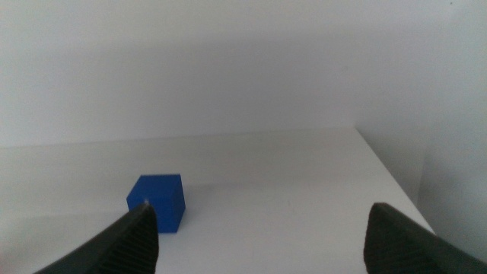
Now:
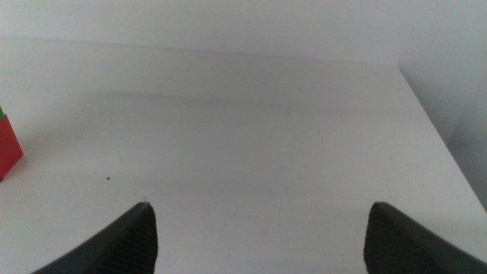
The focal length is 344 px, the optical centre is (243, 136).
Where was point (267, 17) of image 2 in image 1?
[229, 98]
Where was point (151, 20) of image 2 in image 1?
[121, 114]
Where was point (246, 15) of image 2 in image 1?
[209, 99]
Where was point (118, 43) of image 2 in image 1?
[89, 138]
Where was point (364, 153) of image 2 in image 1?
[333, 218]
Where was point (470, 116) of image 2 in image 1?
[431, 165]
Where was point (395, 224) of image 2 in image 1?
on the gripper
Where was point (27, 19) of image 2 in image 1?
out of view
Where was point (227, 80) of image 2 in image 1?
[197, 161]
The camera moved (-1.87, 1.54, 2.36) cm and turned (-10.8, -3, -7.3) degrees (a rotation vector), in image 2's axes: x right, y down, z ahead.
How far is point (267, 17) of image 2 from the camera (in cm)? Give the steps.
In image 1: (229, 98)
Lens distortion: small
Without the rotation = (229, 98) rotated by (10.8, 3, 7.3) degrees = (256, 30)
Shift in y = 30 - 17 = 13 px
Pixels from centre = 30 - 136 = -106 px
Depth = (focal length * move down - pixels from centre * move ahead) / shift = (344 * 1.54 - (-106) * 2.36) / 13 = (529.76 - (-250.16)) / 13 = 779.92 / 13 = 60.0 cm
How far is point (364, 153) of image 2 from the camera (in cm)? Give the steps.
In image 1: (333, 218)
Lens distortion: small
Without the rotation = (333, 218) rotated by (10.8, 3, 7.3) degrees = (343, 164)
Shift in x = 343 - 364 = -21 px
Pixels from centre = 343 - 243 = 100 px
Depth = (focal length * move right - pixels from centre * move ahead) / shift = (344 * (-1.87) - 100 * 2.36) / (-21) = (-643.28 - 236) / (-21) = -879.28 / (-21) = 41.9 cm
